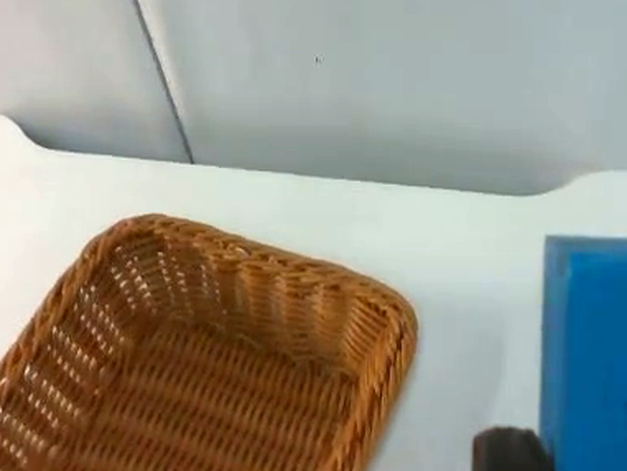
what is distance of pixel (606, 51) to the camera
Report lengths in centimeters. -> Maybe 55.7 cm.
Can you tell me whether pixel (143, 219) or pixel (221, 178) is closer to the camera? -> Closer: pixel (143, 219)
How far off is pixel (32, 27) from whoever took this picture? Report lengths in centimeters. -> About 66.0 cm from the camera.
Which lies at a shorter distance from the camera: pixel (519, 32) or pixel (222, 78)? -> Pixel (519, 32) is closer to the camera.
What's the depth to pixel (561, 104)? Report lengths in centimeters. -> 59.8 cm, roughly.
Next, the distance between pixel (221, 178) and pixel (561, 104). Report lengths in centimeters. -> I get 22.9 cm.
